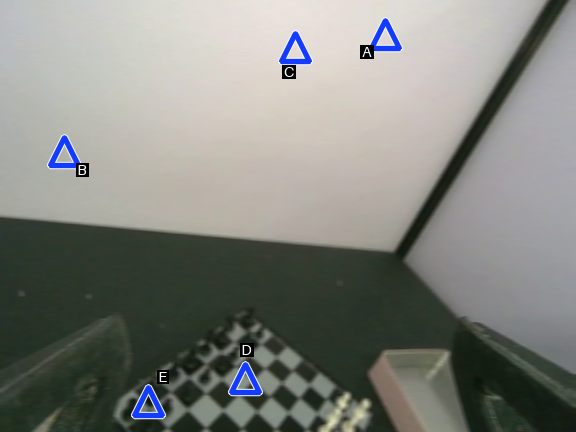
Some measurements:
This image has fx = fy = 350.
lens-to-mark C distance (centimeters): 66.1
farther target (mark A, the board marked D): mark A
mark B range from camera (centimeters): 61.6
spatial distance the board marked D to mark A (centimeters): 69.0
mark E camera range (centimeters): 42.1
